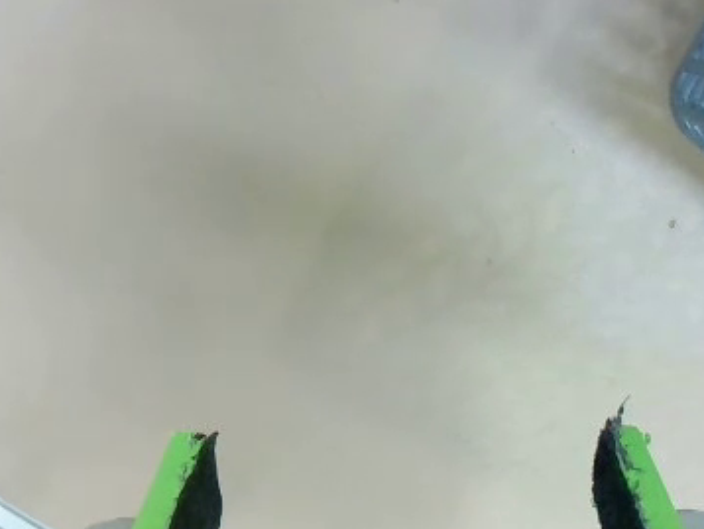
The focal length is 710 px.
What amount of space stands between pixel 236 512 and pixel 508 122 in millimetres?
205

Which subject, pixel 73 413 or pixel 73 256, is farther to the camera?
pixel 73 413

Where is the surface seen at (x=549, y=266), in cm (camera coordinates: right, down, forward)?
(7.3, 0.1, 25.5)

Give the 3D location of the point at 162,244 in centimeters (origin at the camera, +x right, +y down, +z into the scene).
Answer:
(-7.4, -0.7, 27.0)

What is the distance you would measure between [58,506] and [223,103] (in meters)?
0.216

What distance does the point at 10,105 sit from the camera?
0.259m

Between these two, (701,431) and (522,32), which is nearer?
(522,32)

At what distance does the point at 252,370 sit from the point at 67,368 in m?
0.085

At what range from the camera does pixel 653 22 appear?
0.734ft

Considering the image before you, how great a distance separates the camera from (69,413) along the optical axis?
0.300m

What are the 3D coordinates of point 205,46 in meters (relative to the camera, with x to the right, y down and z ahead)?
(-0.054, -0.078, 0.244)

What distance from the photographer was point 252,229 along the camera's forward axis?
0.865 ft

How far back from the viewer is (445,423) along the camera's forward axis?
0.280 metres

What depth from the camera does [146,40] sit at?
0.246 meters

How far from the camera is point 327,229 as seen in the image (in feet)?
0.854

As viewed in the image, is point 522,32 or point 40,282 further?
point 40,282

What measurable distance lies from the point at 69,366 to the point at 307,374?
0.349 ft

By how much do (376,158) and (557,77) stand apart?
7.0 cm

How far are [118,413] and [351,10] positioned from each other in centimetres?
19.3

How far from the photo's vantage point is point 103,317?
0.928ft

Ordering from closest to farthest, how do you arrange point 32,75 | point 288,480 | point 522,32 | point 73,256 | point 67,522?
point 522,32
point 32,75
point 73,256
point 288,480
point 67,522

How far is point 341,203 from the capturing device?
0.842ft

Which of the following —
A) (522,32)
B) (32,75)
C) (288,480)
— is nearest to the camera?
(522,32)
